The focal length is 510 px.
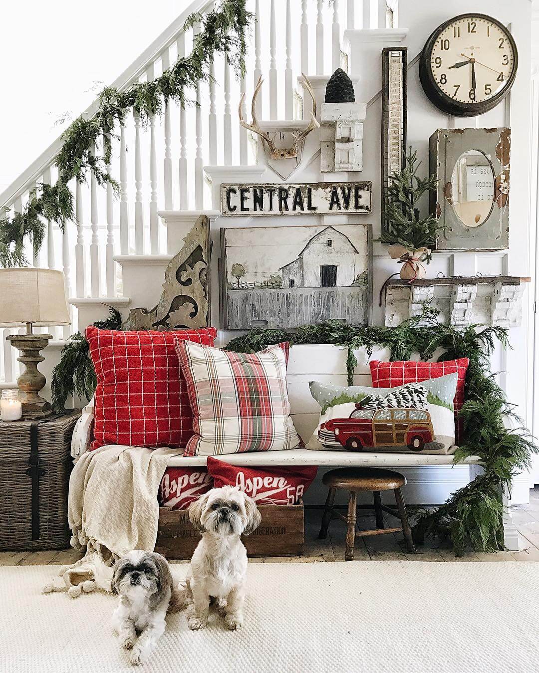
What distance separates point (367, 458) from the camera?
87.3 inches

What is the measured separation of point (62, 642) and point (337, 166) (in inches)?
97.1

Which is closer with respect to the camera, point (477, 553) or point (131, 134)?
point (477, 553)

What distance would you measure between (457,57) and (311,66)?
2.61 feet

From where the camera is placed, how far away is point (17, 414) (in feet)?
7.90

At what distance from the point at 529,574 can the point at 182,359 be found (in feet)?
5.56

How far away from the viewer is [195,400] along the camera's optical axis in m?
2.33

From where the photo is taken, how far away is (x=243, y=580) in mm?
1658

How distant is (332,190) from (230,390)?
129 centimetres

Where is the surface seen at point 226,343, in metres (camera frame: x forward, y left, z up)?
(2.87, 0.24, -0.04)

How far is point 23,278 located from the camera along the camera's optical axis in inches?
95.5

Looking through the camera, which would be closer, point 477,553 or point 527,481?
point 477,553

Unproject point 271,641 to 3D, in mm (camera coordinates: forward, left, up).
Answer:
(1607, -5, -958)

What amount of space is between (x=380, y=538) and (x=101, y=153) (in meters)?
2.53

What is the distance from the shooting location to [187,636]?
1.63 metres

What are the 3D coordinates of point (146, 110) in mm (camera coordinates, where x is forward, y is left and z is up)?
(2842, 680, 1258)

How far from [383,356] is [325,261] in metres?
0.61

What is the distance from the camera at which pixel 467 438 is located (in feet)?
7.82

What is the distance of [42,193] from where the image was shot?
2.87m

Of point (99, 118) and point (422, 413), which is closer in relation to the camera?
point (422, 413)

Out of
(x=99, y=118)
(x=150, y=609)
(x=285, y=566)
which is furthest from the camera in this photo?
(x=99, y=118)

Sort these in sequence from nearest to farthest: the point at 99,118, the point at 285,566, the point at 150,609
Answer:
the point at 150,609 → the point at 285,566 → the point at 99,118

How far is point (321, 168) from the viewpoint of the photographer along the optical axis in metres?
2.86
